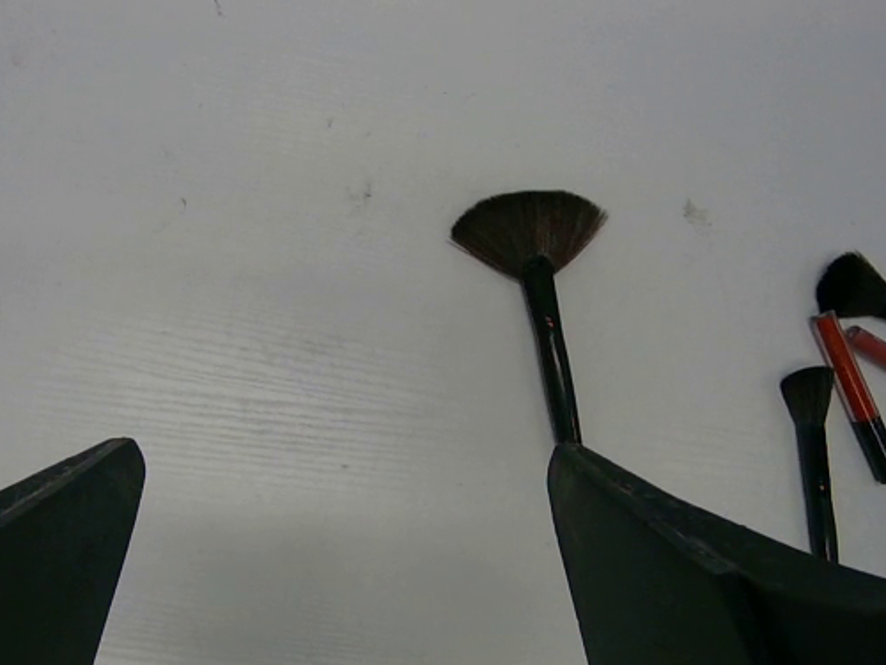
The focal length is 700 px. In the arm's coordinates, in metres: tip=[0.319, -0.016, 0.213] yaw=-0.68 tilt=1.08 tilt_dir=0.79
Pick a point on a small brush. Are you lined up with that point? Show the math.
Small brush: at (851, 289)
Where the gripper would land, going straight down: (287, 486)
Offset right in the image ≈ 0.319 m
Offset up in the image ≈ 0.113 m
Image right, in the arm's axes = (cos(yaw), sin(yaw)) = (cos(-0.68), sin(-0.68)) = (0.778, -0.629)
Image up, in the arm's axes = (-sin(yaw), cos(yaw)) = (0.629, 0.778)
Move = offset right × image right + offset up × image up = 0.319 × (0.778, -0.629) + 0.113 × (0.629, 0.778) = (0.319, -0.113) m
Target = tip + move = (0.319, -0.016) + (0.319, -0.113) = (0.638, -0.129) m
Length of the move = √(0.319² + (-0.113)²) = 0.338 m
Lined up (within 0.02 m)? 0.338 ≥ 0.02, so no
